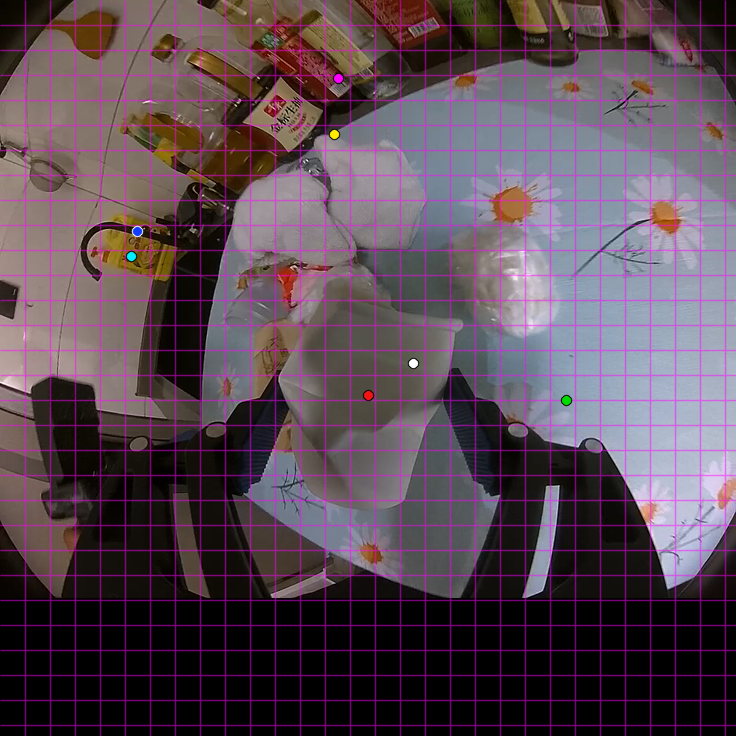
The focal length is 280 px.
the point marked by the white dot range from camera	3.8 inches
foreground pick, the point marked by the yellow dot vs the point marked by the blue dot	the point marked by the yellow dot
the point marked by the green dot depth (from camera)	4.3 inches
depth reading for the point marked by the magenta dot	9.7 inches
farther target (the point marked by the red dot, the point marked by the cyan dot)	the point marked by the cyan dot
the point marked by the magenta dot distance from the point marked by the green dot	14.2 inches
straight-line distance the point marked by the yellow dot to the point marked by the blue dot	22.5 inches
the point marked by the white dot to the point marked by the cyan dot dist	31.9 inches
